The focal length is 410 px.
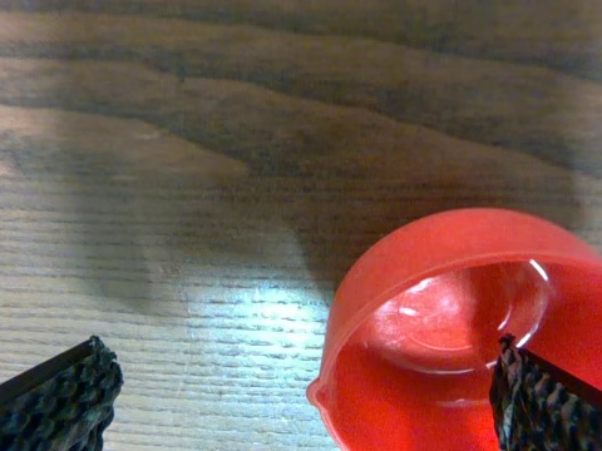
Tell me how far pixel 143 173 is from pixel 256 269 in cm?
3.6

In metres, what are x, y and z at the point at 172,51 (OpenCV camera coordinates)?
(-0.028, -0.038, 0.089)

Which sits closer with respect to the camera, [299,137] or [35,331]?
[299,137]

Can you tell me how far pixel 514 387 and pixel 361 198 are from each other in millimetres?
54

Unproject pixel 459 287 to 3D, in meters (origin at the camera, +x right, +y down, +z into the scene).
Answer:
(0.039, 0.015, 0.099)

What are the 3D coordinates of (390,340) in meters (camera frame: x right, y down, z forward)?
(0.023, 0.030, 0.105)

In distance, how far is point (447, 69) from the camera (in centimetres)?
8.5

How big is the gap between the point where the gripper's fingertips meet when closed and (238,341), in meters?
0.02

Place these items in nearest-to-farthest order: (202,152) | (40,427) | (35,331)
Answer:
1. (40,427)
2. (202,152)
3. (35,331)

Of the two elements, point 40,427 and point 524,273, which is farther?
point 524,273

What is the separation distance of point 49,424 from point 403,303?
79 millimetres

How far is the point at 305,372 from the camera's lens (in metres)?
0.11

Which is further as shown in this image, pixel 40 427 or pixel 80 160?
pixel 80 160

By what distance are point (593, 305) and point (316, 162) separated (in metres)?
0.07

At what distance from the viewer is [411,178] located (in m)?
0.09

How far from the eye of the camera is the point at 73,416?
83 mm

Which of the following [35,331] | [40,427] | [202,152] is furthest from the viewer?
[35,331]

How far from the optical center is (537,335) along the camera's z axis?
3.93 inches

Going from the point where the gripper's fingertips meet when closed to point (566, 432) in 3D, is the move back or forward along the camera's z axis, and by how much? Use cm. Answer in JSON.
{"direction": "back", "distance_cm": 2.3}

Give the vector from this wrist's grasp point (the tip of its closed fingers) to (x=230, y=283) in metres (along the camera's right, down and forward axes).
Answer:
(-0.019, -0.019, 0.011)

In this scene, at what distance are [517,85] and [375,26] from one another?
0.107ft

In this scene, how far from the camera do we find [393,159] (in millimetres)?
92

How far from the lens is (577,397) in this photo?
70mm

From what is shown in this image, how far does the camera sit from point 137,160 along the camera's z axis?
0.10 metres

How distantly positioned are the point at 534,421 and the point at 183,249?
8.8 centimetres

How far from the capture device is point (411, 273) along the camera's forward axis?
7.1 centimetres

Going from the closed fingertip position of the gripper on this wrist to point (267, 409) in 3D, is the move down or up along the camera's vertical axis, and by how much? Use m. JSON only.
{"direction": "down", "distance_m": 0.020}
